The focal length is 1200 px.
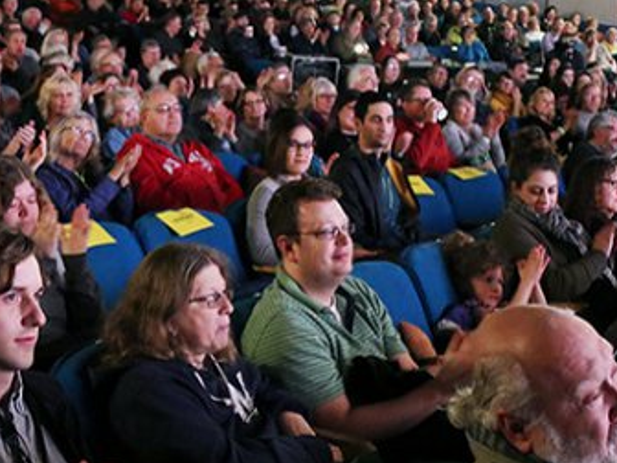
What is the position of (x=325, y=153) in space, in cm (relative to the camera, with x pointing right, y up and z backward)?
(9, 38, -587)

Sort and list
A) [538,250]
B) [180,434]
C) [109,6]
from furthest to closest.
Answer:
[109,6] → [538,250] → [180,434]

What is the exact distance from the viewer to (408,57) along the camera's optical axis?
454 inches

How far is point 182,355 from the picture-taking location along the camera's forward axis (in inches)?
88.5

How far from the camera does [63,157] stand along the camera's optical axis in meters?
4.43

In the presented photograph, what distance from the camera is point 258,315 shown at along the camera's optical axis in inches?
108

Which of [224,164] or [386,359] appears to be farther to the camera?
[224,164]

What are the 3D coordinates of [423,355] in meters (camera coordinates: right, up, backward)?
(0.30, -0.32, -3.13)

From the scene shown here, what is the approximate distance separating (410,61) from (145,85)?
3.41 meters

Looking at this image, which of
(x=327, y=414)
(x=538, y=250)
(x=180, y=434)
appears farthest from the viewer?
(x=538, y=250)

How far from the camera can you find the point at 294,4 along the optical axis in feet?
43.3

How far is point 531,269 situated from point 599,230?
102 centimetres

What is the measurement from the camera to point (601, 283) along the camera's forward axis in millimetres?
4226

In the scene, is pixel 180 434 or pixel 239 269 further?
pixel 239 269

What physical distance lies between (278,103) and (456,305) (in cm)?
357

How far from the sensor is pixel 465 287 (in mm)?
3693

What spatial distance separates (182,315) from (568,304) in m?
2.08

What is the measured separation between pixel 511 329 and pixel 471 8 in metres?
13.3

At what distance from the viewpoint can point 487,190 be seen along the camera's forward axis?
5.69 m

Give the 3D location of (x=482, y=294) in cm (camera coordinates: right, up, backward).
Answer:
(53, -19, -366)

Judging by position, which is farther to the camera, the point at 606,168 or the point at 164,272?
the point at 606,168

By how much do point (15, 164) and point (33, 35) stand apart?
7443 mm

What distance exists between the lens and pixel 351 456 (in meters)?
2.43
